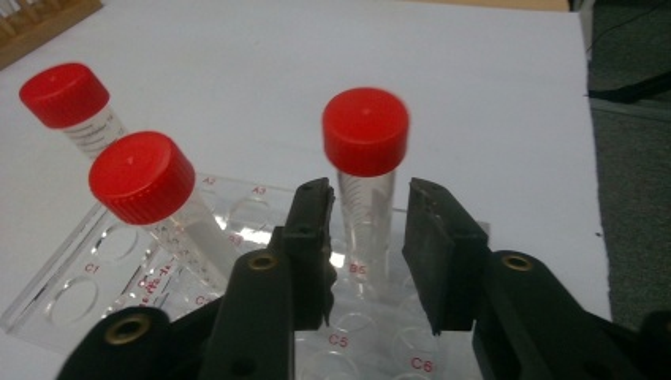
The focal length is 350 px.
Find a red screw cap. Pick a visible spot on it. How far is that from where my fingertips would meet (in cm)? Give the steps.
Where the fingertips would meet: pixel (362, 209), depth ~ 11.2 cm
Red screw cap: pixel (64, 94), depth ~ 10.1 cm
Ahead = object depth - fingertip depth = 10.1 - 11.2 = -1.1 cm
Right of the fingertips ~ -8.9 cm
Down from the fingertips ~ -3.5 cm
Total distance = sqrt(ahead**2 + right**2 + down**2) = sqrt((-1.1)**2 + (-8.9)**2 + (-3.5)**2) = 9.6 cm
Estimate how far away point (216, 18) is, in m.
0.386
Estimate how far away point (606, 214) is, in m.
0.864
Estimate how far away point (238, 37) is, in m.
0.357
